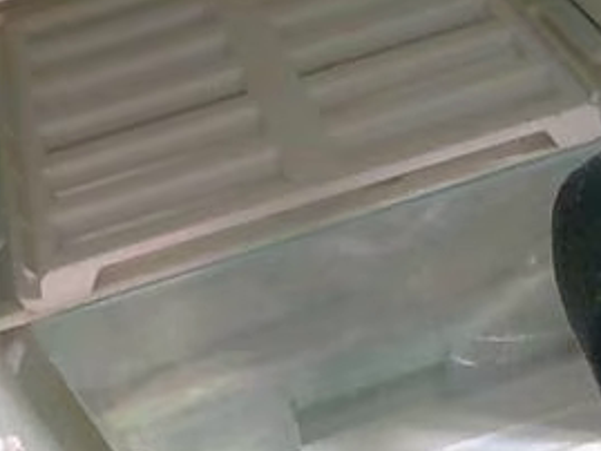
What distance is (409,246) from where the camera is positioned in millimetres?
513

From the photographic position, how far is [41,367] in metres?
0.487

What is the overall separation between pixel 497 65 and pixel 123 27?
23.0 cm

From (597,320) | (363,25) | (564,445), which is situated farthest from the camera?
(564,445)

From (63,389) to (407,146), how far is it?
231mm

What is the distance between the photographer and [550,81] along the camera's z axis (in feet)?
1.621

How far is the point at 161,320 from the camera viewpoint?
1.599ft

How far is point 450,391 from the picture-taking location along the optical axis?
25.39 inches

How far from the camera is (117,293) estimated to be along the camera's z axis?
45.5 centimetres

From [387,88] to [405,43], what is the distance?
4.0cm

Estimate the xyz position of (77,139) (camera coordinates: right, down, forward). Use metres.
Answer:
(-0.126, -0.048, 0.504)

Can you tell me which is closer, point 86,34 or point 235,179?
point 235,179

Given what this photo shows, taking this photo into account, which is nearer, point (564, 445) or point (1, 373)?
point (1, 373)

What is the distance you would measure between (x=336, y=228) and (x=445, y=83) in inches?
3.98

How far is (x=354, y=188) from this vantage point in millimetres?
467

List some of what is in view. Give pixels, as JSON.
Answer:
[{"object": "clear crisper drawer", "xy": [345, 311]}]

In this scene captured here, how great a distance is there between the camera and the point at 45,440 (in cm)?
50.4

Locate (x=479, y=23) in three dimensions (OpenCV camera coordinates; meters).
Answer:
(0.102, -0.116, 0.533)
